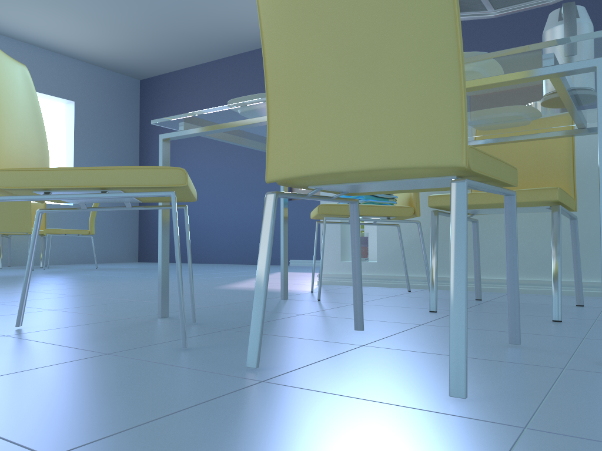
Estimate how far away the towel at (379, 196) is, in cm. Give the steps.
Edges: (339, 196), (396, 196)
Real size ~ 24.6 cm
Size in pixels = 396 - 339 = 57 px
Focal length ~ 520 px
Depth = focal length * real size / size in pixels = 520 * 24.6 / 57 = 224.4 cm
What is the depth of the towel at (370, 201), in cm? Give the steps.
Edges: (343, 198), (396, 202)
Real size ~ 22.7 cm
Size in pixels = sqrt((396 - 343)**2 + (202 - 198)**2) = 53 px
Depth = focal length * real size / size in pixels = 520 * 22.7 / 53 = 222.7 cm
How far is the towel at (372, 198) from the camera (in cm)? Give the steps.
Edges: (341, 196), (396, 199)
Real size ~ 23.7 cm
Size in pixels = sqrt((396 - 341)**2 + (199 - 196)**2) = 55 px
Depth = focal length * real size / size in pixels = 520 * 23.7 / 55 = 224.1 cm
